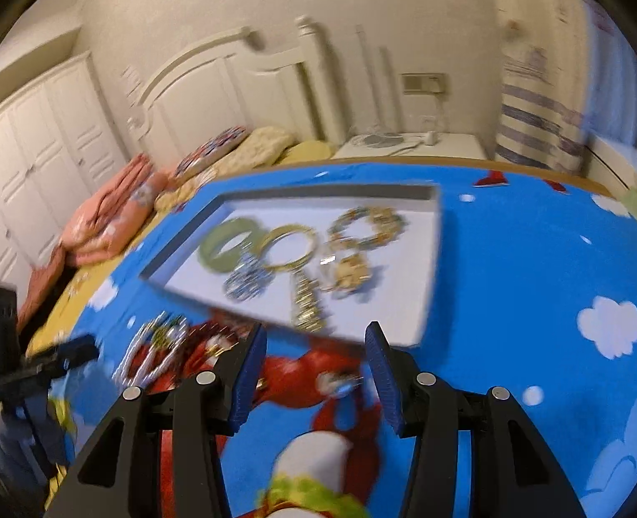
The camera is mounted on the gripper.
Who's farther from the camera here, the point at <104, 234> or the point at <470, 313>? The point at <104, 234> lies farther out.
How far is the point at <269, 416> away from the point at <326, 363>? About 5.1 centimeters, straight-line.
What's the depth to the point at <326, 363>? 15.8 centimeters.
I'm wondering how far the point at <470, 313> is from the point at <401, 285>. It's about 5.7 centimeters.
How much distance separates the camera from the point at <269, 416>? It's roughly 13.8 centimeters from the lens.
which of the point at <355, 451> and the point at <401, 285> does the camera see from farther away The point at <401, 285>, by depth.
